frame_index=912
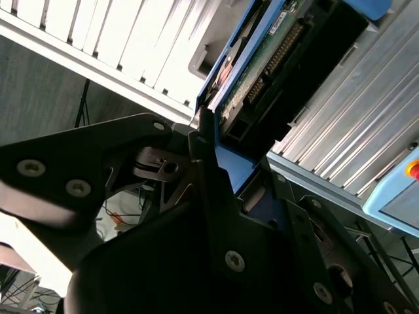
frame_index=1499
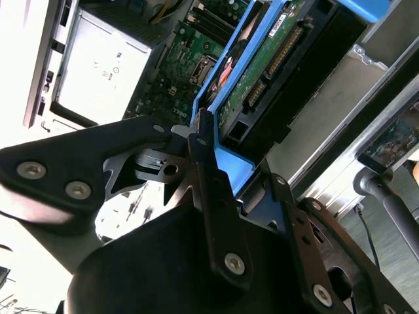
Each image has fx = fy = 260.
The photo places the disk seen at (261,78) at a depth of 4.7 in.
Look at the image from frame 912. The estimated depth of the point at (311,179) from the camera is 20.1 in.
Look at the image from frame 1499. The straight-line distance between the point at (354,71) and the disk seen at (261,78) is 12.5 in.
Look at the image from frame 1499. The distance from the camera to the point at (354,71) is 14.4 in.
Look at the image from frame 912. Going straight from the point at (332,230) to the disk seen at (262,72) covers 2.9 in.
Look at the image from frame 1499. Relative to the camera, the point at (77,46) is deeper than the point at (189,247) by 8.0 in.
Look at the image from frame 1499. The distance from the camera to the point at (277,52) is 4.5 in.
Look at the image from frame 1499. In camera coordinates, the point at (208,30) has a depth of 15.2 in.
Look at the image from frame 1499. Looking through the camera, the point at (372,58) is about 11.0 in away.
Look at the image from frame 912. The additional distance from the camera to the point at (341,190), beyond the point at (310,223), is 17.0 in.
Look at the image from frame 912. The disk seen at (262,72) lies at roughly 4.4 in from the camera.
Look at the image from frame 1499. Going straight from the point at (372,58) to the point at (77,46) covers 12.5 in.
